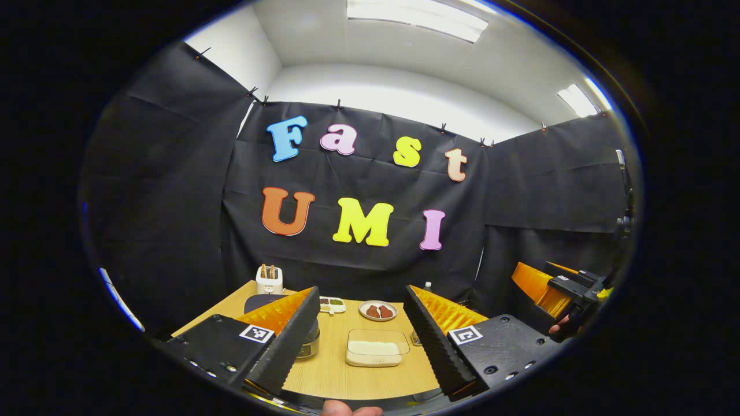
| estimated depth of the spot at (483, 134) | 123 cm |
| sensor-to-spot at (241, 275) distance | 88 cm |
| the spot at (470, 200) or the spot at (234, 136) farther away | The spot at (470, 200) |
